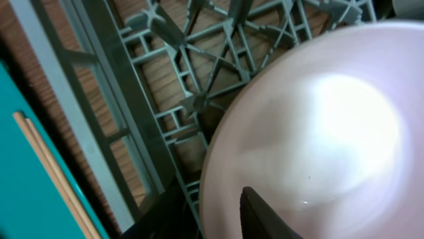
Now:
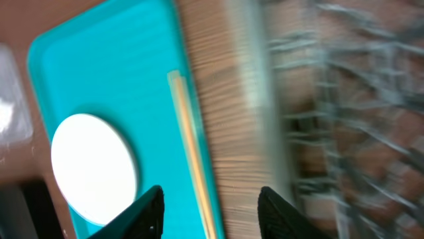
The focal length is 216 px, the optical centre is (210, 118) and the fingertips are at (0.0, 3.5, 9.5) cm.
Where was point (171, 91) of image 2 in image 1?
[24, 133]
